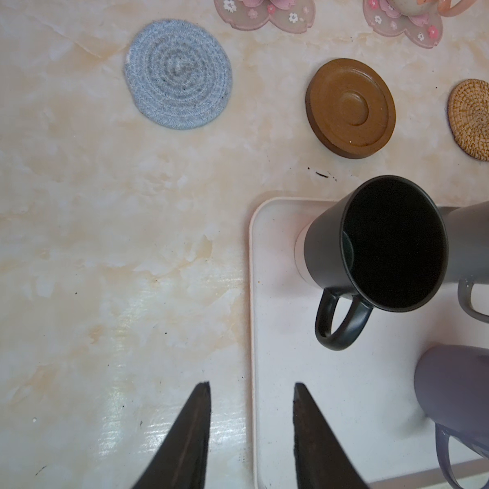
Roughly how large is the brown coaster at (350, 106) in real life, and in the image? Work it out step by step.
Real size ≈ 10.8 cm
Opposite edges: (320, 67), (379, 149)
Size in pixels = √((379 - 320)² + (149 - 67)²) = 101 px
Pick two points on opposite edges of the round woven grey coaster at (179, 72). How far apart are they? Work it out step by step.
Real size ≈ 10.4 cm
Opposite edges: (130, 89), (227, 57)
Size in pixels = √((227 - 130)² + (89 - 57)²) = 102 px
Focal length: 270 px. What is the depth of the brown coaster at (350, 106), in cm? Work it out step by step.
Distance = focal length × real size / size in pixels = 270 × 10.8 / 101 = 28.9 cm
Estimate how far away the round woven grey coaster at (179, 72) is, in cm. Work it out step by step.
Distance = focal length × real size / size in pixels = 270 × 10.4 / 102 = 27.5 cm
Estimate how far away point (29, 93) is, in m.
0.24
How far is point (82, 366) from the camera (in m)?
0.23
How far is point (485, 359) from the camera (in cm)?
24.3
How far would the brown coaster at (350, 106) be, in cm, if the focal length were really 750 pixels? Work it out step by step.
Distance = focal length × real size / size in pixels = 750 × 10.8 / 101 = 80.2 cm
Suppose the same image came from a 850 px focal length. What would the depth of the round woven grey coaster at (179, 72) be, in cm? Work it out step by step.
Distance = focal length × real size / size in pixels = 850 × 10.4 / 102 = 86.7 cm
